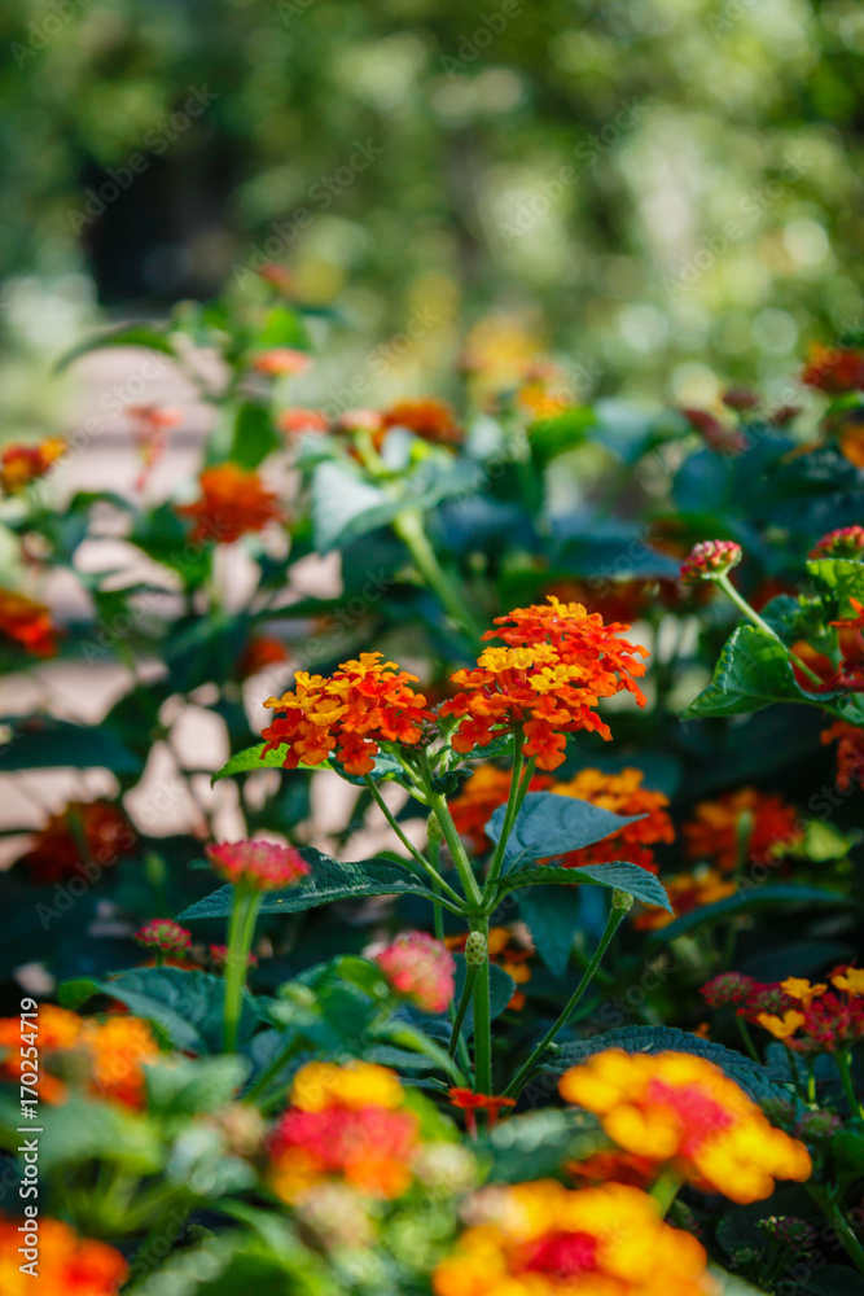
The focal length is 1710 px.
1. between the orange flower cluster at [687, 1121] and the green stem at [569, 1005] which is further from camera
The green stem, I'd say.
2. Of the two, the spot at pixel [634, 989] and the spot at pixel [583, 703], which is closest to the camera?
The spot at pixel [583, 703] is closest.
3. Now find how far the green leaf at [320, 888] is from the green stem at [569, 1005]. Report lengths in centimeters.
Close to 5.1 centimeters.
4. Tell me how far into the scene the green leaf at [320, 888] sits, measured from the camera. Report lengths in centimeters.
Looks like 32.0 centimeters.
5. Estimate the camera's range to the spot at pixel [824, 1025]. Report lengths in centimeters.
That's 30.8 centimeters.
6. What depth would a depth sensor at the camera report for the spot at pixel [834, 587], in centimeters?
35.0 centimeters, roughly.
